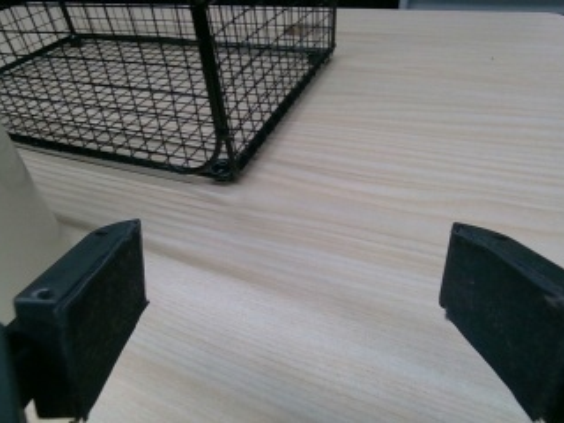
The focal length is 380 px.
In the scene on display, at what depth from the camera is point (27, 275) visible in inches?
5.90

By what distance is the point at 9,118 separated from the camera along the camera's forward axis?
1.011ft

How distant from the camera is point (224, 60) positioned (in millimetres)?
365

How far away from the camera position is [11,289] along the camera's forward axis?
0.475 ft

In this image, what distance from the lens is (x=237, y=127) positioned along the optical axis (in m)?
0.27

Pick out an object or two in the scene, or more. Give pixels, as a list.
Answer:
- basket (147, 80)
